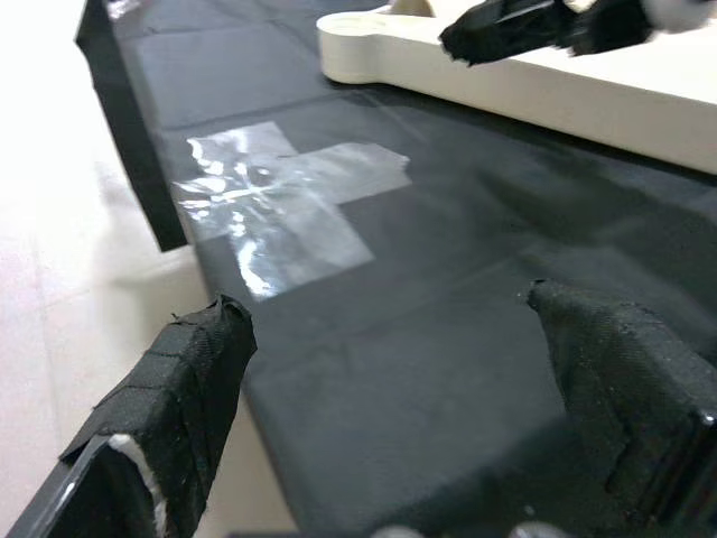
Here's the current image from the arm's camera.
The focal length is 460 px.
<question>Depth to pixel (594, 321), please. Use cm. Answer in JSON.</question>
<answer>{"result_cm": 8.2}</answer>
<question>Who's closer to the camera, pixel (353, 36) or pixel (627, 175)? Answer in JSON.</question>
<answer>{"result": "pixel (627, 175)"}</answer>
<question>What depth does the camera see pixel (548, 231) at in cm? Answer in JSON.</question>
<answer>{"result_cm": 25.4}</answer>
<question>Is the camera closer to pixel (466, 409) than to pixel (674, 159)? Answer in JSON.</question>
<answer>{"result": true}</answer>
